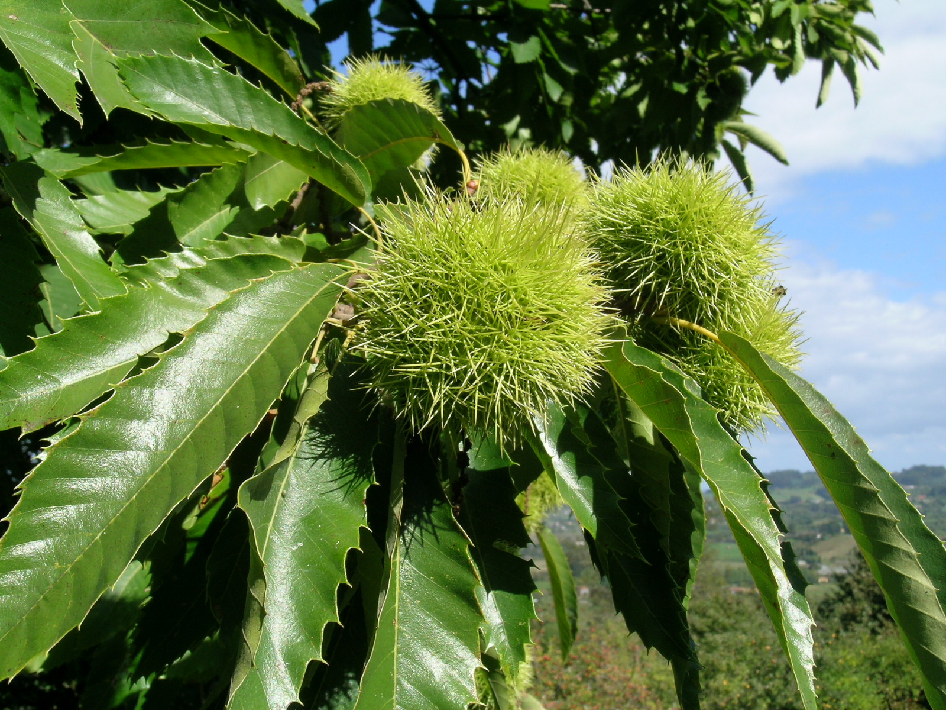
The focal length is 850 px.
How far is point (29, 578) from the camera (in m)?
0.207
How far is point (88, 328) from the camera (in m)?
0.245
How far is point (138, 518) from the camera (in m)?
0.217
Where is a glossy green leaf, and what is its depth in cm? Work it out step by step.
Position in the image: (242, 118)
Edges: (121, 60), (369, 181)
Apparent size = √((369 - 121)² + (181 - 60)²) = 276 px
Physical size ≈ 9.5 cm
Distance from the camera = focal length × physical size / apparent size = 850 × 9.5 / 276 = 29.3 cm
